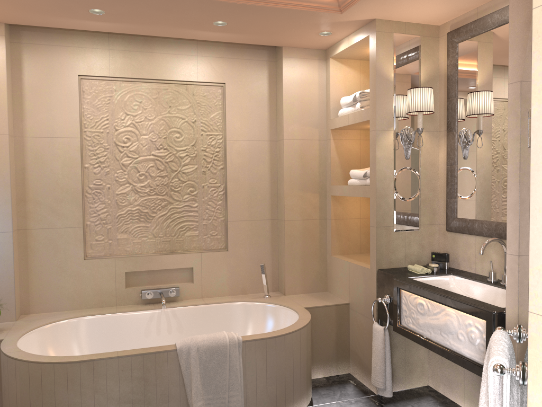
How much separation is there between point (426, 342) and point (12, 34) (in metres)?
3.30

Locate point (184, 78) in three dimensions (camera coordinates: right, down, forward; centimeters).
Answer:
(-66, -95, 358)

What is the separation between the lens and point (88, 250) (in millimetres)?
3432

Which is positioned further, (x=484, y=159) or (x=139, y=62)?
(x=139, y=62)

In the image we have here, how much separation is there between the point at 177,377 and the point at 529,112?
223 cm

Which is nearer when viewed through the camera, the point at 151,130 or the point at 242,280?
the point at 151,130

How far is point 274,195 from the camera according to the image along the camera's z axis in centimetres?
385

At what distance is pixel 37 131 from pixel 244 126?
1.50m

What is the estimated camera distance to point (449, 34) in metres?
3.07

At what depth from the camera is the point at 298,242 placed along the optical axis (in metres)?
3.77

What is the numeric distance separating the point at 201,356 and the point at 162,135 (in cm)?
174

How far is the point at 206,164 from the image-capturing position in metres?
3.69

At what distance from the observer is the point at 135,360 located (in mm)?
2513

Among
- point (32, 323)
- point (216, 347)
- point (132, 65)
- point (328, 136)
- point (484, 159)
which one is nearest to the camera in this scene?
point (216, 347)

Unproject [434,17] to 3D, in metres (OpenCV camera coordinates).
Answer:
(1.06, -1.21, 3.05)

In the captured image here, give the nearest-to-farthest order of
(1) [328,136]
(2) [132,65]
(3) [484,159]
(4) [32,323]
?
(3) [484,159] → (4) [32,323] → (2) [132,65] → (1) [328,136]

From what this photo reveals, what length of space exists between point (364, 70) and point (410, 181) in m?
1.14

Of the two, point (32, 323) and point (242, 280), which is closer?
point (32, 323)

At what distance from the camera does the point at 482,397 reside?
150 cm

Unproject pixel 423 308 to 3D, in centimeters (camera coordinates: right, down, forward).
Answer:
(85, 59, 263)

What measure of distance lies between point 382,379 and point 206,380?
1.12 meters

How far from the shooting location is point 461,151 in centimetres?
301

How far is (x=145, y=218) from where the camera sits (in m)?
3.55
